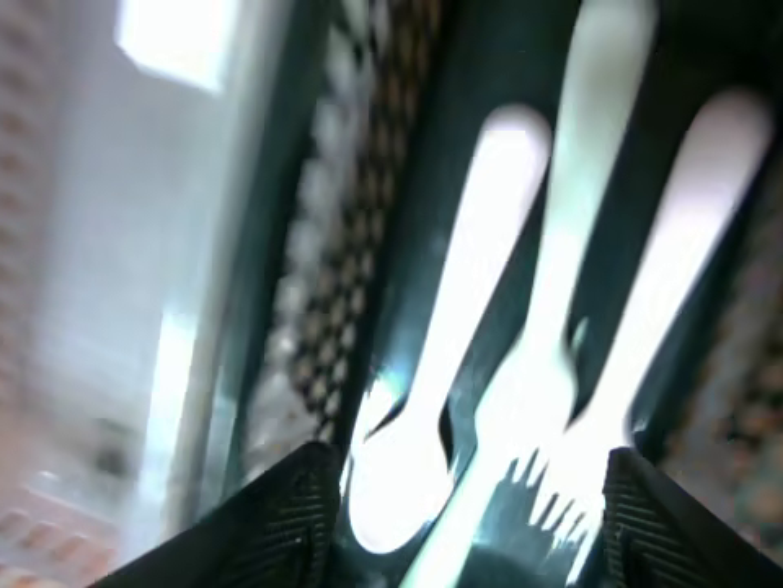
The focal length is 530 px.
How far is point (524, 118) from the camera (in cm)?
15.7
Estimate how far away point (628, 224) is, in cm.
16.5
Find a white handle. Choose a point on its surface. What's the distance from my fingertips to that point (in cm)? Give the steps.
Where the fingertips would meet: at (467, 486), depth ≈ 9.5 cm
White handle: at (511, 155), depth ≈ 15.8 cm
Ahead = object depth - fingertip depth = 15.8 - 9.5 = 6.3 cm
Right of the fingertips ≈ 1.3 cm
Down from the fingertips ≈ -7.5 cm
Straight-line distance = sqrt(ahead^2 + right^2 + down^2) = sqrt(6.3^2 + 1.3^2 + (-7.5)^2) = 9.9 cm
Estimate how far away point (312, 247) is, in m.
0.115
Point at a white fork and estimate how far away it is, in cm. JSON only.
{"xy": [728, 133], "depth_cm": 15.4}
